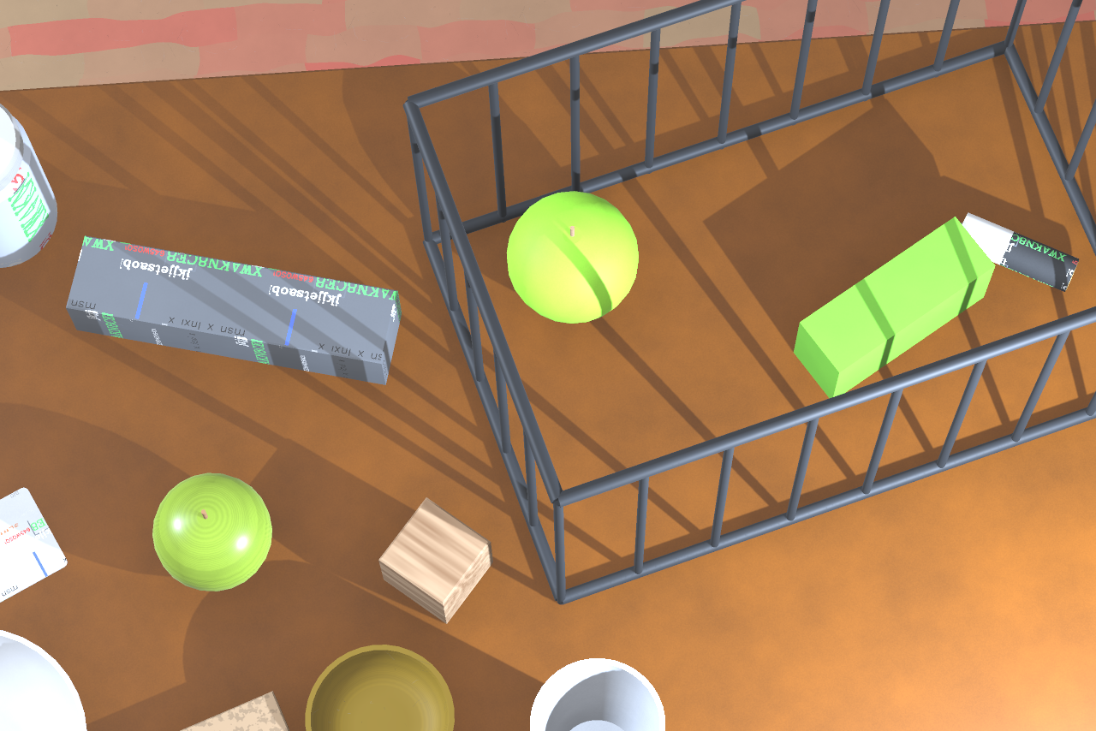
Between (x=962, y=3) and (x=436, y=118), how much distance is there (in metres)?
1.154

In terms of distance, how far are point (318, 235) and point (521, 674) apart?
0.291 m

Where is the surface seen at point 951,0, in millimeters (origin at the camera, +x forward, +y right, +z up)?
(1627, 229, 207)

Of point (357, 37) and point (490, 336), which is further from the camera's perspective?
point (357, 37)

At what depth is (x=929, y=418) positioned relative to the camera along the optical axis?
1649 mm

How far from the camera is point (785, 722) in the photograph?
1592 millimetres

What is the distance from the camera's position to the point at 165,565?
158.7 cm

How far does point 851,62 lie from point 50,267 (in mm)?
493

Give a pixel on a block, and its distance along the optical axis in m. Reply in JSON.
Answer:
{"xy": [893, 308], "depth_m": 1.618}

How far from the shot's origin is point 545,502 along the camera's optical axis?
1635mm

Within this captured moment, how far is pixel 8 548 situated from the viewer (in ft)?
5.347

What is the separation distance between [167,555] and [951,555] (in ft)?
1.444

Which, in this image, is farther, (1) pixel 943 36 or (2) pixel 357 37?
(2) pixel 357 37

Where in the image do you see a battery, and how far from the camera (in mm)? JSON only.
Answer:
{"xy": [1021, 252], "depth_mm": 1660}

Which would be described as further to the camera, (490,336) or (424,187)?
(424,187)

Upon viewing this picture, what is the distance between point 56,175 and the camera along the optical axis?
170.6 centimetres

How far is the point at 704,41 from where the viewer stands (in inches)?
108.00

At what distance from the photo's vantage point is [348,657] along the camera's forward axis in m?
1.585

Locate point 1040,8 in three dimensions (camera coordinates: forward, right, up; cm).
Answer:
(275.0, 47.3, 34.2)
